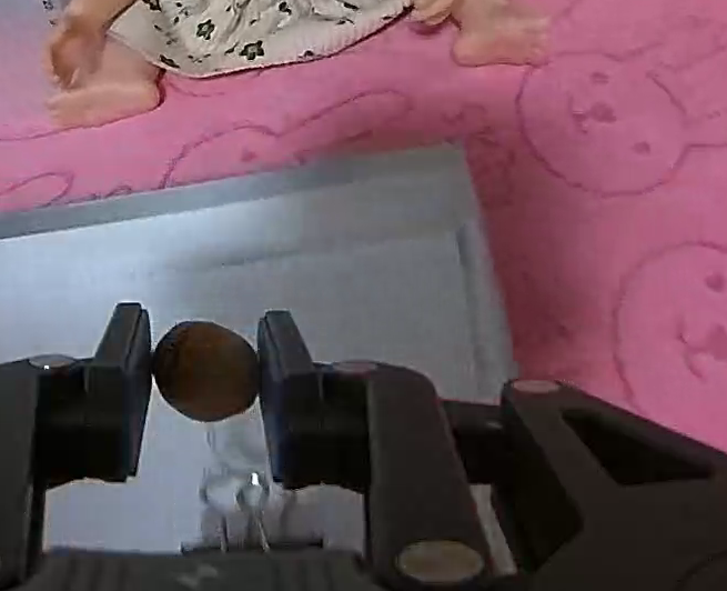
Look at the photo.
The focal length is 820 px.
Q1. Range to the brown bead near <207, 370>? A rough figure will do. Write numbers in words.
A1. one hundred thirty-two millimetres

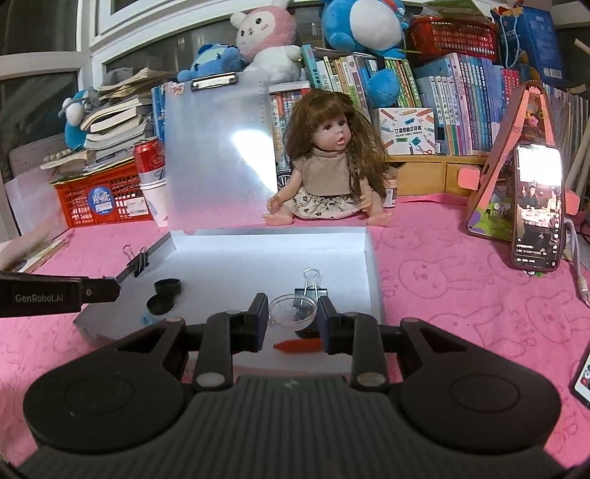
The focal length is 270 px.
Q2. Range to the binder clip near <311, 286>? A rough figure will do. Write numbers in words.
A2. three hundred one millimetres

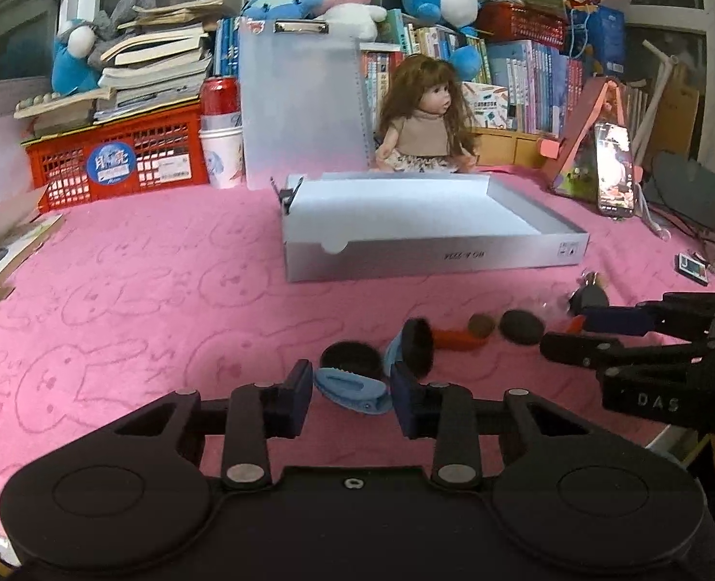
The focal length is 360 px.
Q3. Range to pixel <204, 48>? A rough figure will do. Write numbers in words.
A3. four hundred eighty-five millimetres

